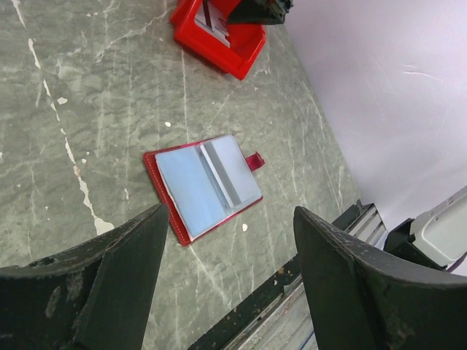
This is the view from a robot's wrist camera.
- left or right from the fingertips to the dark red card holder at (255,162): Right.
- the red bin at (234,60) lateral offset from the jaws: 0.003 m to the left.
